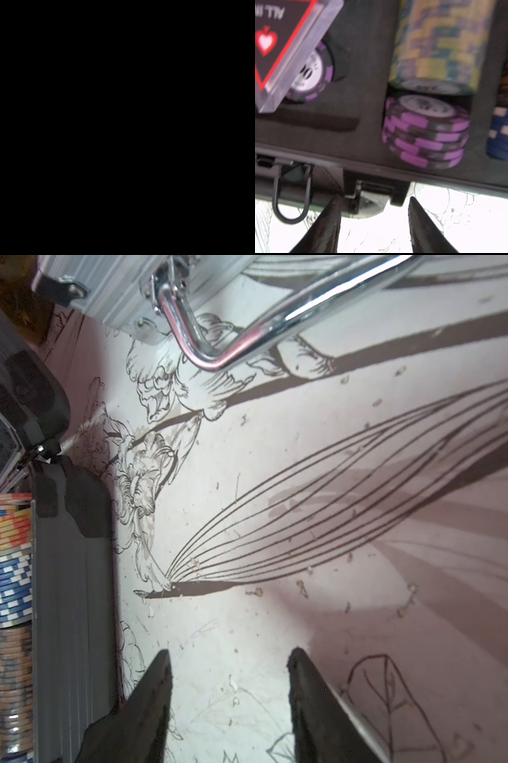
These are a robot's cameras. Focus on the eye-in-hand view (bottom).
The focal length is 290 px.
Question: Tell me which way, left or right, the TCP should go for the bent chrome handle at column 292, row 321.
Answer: Right

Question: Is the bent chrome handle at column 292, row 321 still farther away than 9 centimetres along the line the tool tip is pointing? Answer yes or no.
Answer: No

